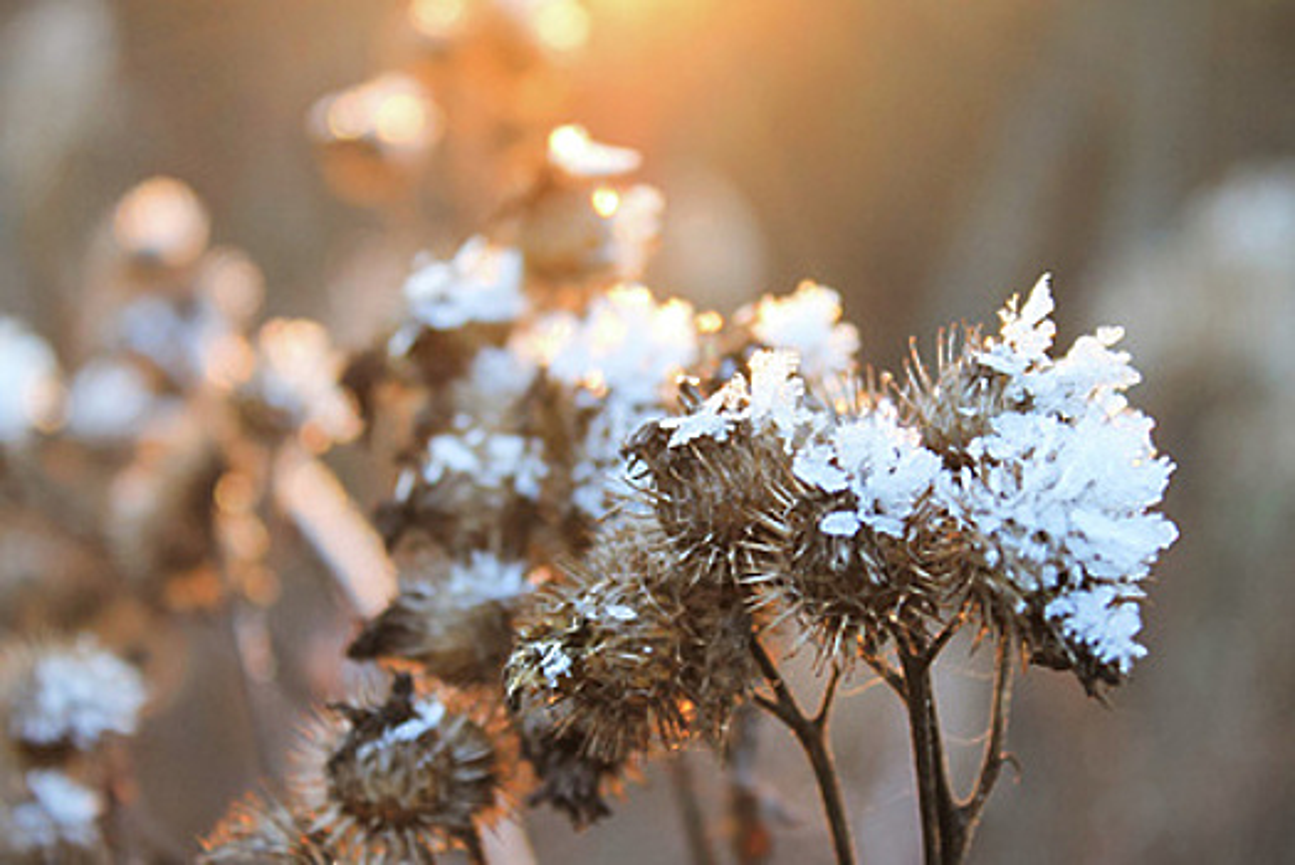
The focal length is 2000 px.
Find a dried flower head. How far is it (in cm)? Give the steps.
Position in the image: (624, 663)
Edges: (542, 797), (688, 582)
Size in the image = sqrt((688 - 542)**2 + (797 - 582)**2) = 260 px
Physical size ~ 3.1 cm
Distance = focal length * physical size / size in the image = 2000 * 3.1 / 260 = 23.8 cm
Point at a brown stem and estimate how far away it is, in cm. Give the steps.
Position in the image: (992, 742)
Edges: (965, 848), (1012, 638)
Size in the image = sqrt((1012 - 965)**2 + (848 - 638)**2) = 215 px
Physical size ~ 2.6 cm
Distance = focal length * physical size / size in the image = 2000 * 2.6 / 215 = 24.2 cm
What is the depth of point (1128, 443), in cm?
21.9
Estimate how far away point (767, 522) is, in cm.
23.0
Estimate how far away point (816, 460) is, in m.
0.228
